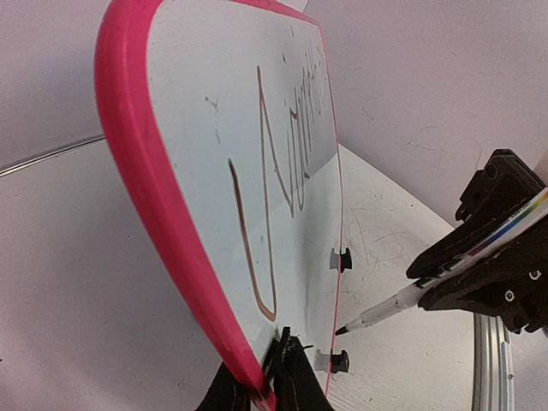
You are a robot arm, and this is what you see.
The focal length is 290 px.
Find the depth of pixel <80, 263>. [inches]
10.3
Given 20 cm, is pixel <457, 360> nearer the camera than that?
no
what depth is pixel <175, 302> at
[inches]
11.0
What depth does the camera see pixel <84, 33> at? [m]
0.317
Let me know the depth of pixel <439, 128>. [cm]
65.6
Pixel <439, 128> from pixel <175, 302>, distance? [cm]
72.4
